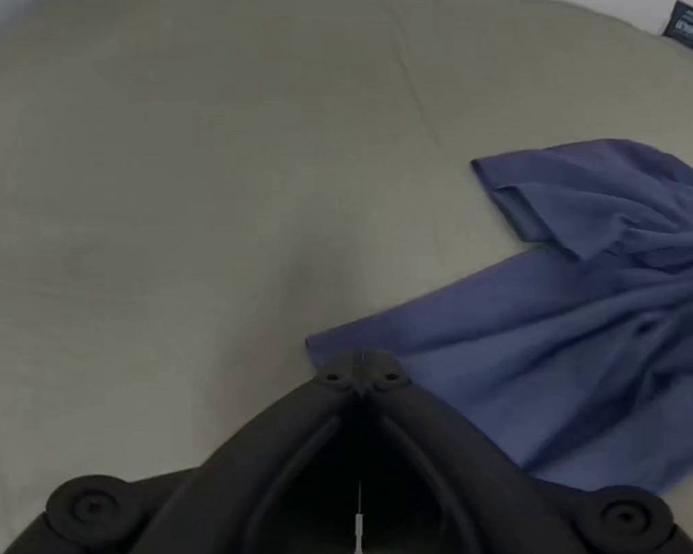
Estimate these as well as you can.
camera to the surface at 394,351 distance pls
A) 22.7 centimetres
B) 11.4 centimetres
A
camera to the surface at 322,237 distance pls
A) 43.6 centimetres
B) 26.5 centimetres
B
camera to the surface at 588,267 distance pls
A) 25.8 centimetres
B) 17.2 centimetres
A
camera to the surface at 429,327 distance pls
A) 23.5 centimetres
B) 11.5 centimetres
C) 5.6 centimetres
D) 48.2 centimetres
A
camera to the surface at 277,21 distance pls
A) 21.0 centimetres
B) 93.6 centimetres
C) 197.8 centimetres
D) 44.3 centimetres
D
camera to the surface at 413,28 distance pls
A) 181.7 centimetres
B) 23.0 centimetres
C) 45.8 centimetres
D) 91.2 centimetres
C
